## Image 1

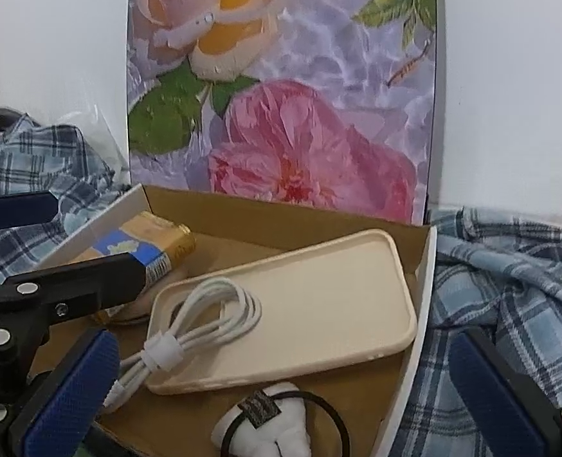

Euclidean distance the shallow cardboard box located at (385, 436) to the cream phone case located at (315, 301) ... 0.085 metres
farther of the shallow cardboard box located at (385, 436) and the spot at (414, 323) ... The spot at (414, 323)
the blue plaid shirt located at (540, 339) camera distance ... 0.163 metres
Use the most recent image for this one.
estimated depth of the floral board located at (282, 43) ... 0.280 metres
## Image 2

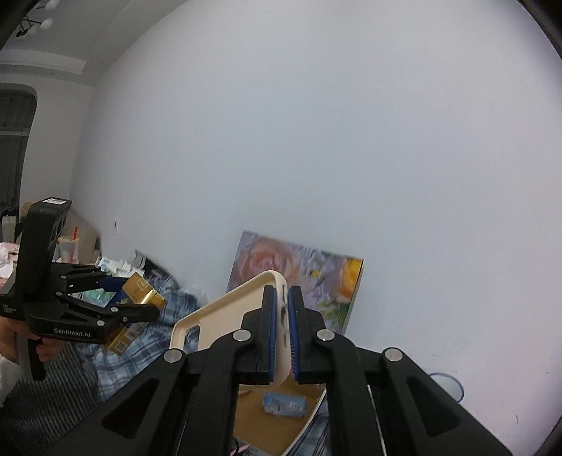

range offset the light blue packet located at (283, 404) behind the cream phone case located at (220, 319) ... 0.162 metres
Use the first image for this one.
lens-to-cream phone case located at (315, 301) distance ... 0.201 metres
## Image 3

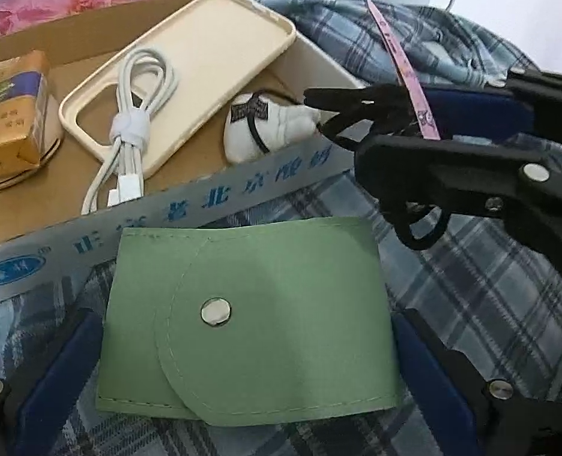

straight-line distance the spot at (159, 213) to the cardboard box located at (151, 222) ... 0.006 metres
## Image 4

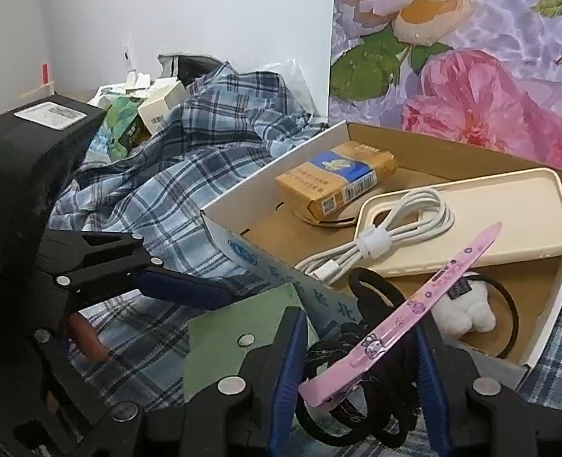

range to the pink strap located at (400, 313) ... 0.104 metres
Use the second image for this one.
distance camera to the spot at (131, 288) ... 0.192 metres
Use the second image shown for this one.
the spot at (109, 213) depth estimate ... 0.958 metres
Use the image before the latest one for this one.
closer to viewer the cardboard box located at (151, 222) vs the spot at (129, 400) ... The spot at (129, 400)
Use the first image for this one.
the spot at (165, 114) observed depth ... 0.353 metres
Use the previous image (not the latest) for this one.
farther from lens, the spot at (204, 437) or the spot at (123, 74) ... The spot at (123, 74)
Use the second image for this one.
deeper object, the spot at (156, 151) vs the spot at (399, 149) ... The spot at (156, 151)
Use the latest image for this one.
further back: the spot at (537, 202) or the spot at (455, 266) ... The spot at (537, 202)
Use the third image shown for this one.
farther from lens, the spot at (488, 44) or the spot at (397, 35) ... The spot at (488, 44)
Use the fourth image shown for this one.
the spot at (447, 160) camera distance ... 0.292 metres
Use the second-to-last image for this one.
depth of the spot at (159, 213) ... 0.138 metres
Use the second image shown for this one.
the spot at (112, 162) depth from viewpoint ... 0.953 metres
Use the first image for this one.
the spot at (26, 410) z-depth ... 0.065 metres
